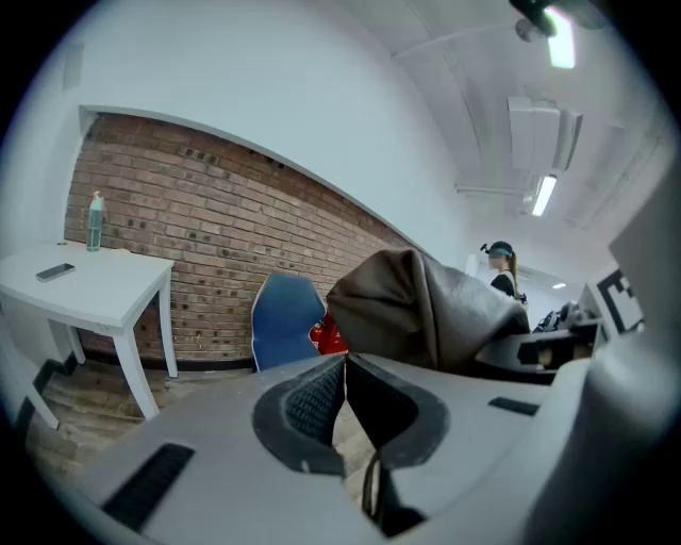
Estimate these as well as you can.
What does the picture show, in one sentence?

It shows a gripper's view of a white-walled room with a brick panel, a white table, a crumpled brown leathery item and a person in the background.

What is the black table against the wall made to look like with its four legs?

The table is white, not black.

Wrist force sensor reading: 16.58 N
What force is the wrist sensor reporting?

16.58 N

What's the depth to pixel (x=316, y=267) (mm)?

Looks like 1202 millimetres.

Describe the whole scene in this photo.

A fisheye view looks past a pair of grey gripper jaws with black pads towards a dark brown, leathery item. Behind it are a brick wall panel, a blue seat-like object and a white table holding a phone and a bottle. On the right, a person in a dark cap stands in the background under bright ceiling lights.

